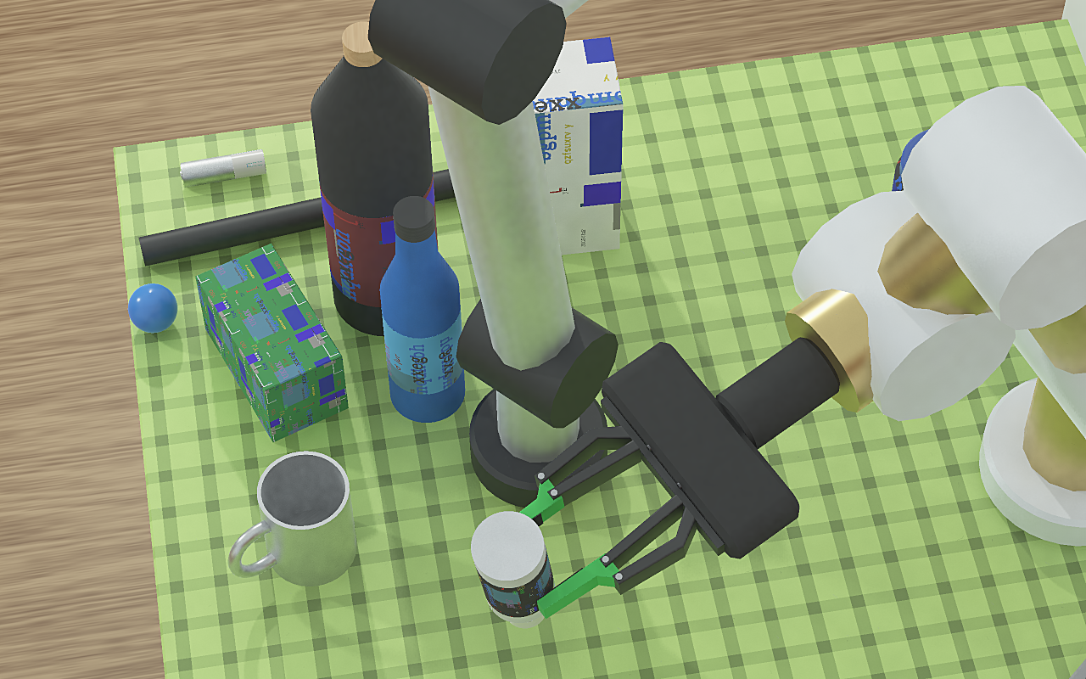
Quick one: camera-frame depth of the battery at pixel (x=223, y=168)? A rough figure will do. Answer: In this image, the depth of the battery at pixel (x=223, y=168) is roughly 7 ft.
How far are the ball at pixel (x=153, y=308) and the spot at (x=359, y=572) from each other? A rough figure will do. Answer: As the crow flies, the ball at pixel (x=153, y=308) to the spot at (x=359, y=572) is 1 ft.
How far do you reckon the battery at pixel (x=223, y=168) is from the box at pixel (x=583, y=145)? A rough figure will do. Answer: The distance of the battery at pixel (x=223, y=168) from the box at pixel (x=583, y=145) is about 1 ft.
